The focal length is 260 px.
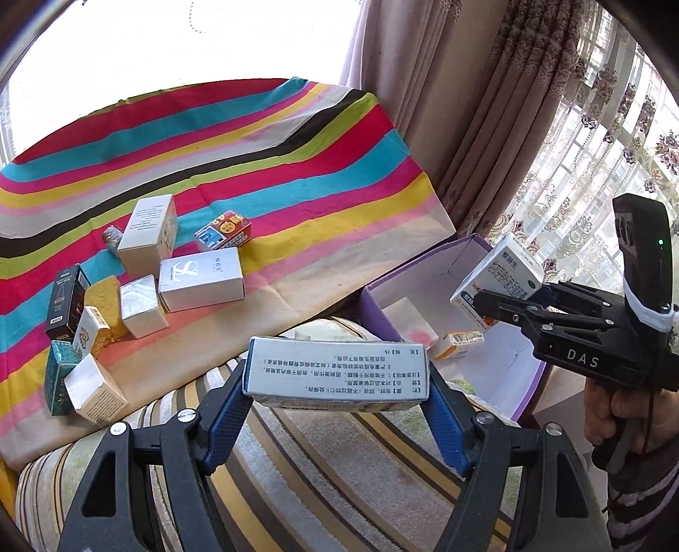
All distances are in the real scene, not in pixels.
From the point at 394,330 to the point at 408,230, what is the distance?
0.638 ft

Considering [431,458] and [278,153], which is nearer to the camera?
[431,458]

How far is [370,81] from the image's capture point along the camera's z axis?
0.437 metres

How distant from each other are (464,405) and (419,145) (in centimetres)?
92.8

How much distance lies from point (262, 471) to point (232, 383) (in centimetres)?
5.3

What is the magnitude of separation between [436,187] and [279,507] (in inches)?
47.98

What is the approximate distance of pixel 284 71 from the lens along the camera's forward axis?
0.528 meters

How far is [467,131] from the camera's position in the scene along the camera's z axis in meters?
0.791

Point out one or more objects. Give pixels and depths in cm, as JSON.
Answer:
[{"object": "striped sofa cushion", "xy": [323, 467], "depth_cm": 10.8}, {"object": "rainbow-striped cloth", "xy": [297, 170], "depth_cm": 44.1}, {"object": "small orange-and-white carton", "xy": [456, 343], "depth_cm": 35.0}]

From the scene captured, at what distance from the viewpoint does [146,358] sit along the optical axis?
19.2 cm

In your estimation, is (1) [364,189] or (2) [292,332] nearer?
(2) [292,332]

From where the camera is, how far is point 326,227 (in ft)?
1.153

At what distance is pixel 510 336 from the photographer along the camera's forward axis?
0.433 metres

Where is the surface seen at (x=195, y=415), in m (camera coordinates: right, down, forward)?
(-0.048, 0.041, 0.073)

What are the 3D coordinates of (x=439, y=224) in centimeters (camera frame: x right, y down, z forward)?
(18.5, -12.2, 42.9)

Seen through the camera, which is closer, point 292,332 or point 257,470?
point 257,470

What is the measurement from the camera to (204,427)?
0.069 m

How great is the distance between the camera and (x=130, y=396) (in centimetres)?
16.6
